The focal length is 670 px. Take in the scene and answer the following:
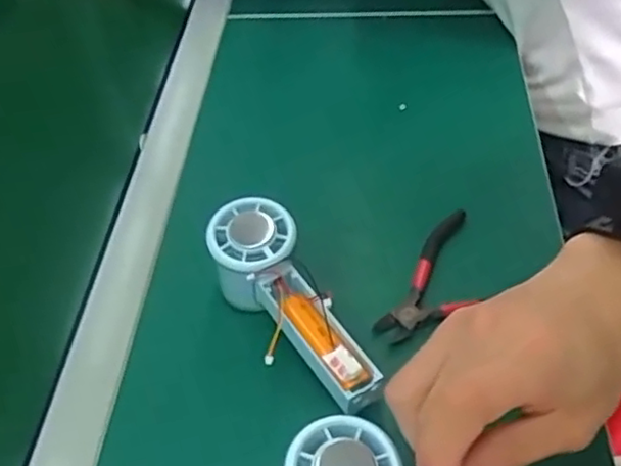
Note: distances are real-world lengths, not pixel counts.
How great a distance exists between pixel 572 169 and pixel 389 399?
0.453 metres

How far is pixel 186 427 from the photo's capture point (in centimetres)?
49.3

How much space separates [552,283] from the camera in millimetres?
334

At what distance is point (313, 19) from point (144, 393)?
427mm

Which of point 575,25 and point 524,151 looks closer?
point 575,25

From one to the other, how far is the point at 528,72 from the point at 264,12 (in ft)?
0.914

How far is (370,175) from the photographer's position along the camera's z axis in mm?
745

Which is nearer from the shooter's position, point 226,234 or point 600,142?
point 226,234

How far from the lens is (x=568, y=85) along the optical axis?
0.652m

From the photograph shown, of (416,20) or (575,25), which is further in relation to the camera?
(416,20)

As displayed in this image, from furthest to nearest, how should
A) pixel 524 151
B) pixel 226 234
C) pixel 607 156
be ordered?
pixel 524 151 → pixel 607 156 → pixel 226 234

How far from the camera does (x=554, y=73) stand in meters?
0.653

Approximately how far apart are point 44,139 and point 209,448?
27.70 inches

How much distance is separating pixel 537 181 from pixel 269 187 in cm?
34.1

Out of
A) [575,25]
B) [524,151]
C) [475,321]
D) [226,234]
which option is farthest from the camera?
[524,151]

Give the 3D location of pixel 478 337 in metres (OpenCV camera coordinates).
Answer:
(0.075, 0.047, 0.301)

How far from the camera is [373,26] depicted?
70.0cm

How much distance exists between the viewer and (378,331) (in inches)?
17.45

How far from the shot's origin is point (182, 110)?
771 mm

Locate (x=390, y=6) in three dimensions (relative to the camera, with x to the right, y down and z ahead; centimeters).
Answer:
(8.5, -24.0, 71.1)

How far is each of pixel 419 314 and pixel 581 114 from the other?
336 millimetres

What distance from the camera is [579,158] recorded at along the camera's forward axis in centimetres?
67.3

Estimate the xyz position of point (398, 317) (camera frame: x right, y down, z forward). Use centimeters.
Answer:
(5.9, 5.6, 44.5)
